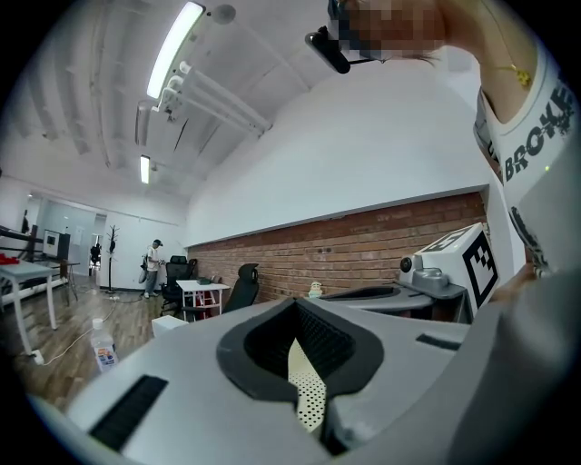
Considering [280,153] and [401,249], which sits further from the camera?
[280,153]

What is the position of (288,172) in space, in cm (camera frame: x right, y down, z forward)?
(-2.6, -54.2, 120.4)

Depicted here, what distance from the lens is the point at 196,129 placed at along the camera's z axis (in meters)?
1.804

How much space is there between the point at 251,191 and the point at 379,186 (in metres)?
1.290

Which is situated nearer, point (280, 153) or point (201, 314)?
point (280, 153)

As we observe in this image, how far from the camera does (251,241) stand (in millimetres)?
1604

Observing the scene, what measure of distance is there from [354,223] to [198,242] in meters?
2.947

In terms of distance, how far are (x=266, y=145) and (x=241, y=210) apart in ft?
2.837

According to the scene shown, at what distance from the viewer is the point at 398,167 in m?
0.639

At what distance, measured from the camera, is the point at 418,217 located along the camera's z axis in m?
0.650

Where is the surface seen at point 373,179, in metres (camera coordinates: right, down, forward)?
(0.502, -0.314, 0.734)

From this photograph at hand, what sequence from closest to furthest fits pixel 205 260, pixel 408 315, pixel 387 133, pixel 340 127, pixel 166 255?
pixel 408 315, pixel 387 133, pixel 340 127, pixel 205 260, pixel 166 255

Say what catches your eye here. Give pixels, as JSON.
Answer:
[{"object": "bottle", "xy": [103, 344]}]

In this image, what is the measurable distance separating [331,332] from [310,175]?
3.600ft

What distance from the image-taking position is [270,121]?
1.624 metres

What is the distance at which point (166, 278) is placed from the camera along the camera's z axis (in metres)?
2.184

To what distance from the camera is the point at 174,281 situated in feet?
7.045

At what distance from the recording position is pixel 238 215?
5.355ft
